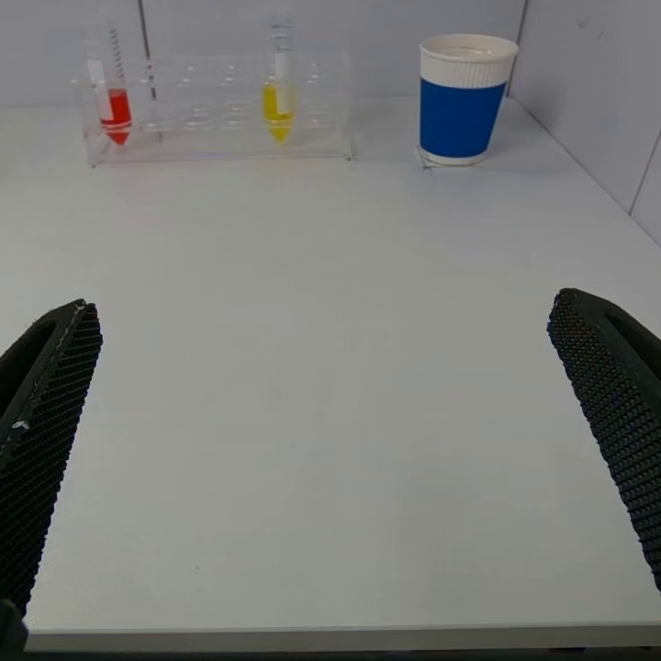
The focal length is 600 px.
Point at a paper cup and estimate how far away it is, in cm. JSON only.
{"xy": [468, 61], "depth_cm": 45.3}
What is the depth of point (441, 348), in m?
0.327
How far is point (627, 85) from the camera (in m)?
0.439
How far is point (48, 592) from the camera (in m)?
0.221
